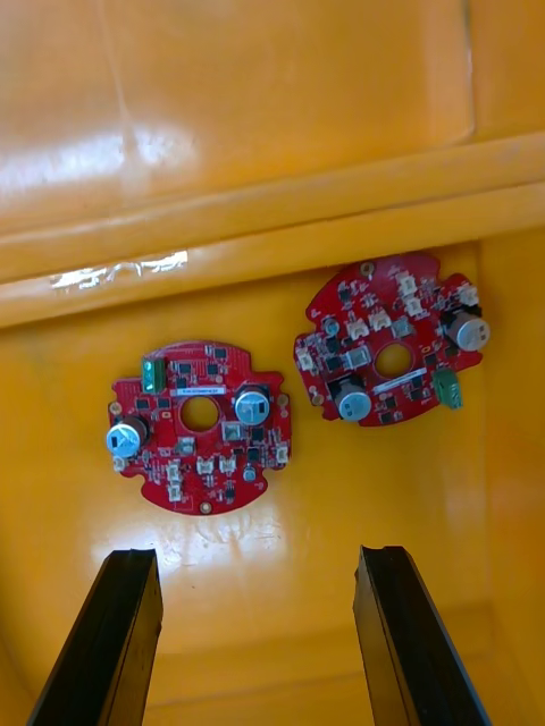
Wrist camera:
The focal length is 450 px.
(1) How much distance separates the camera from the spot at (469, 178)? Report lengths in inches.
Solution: 5.7 in.
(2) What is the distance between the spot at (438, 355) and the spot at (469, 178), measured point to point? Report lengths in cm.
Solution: 10.0 cm.
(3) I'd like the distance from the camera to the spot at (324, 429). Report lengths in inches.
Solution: 9.4 in.
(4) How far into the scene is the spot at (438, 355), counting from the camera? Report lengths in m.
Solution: 0.223 m.
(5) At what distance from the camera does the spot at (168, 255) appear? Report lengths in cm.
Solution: 15.0 cm.
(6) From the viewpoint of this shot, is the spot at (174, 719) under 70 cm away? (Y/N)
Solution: Y.
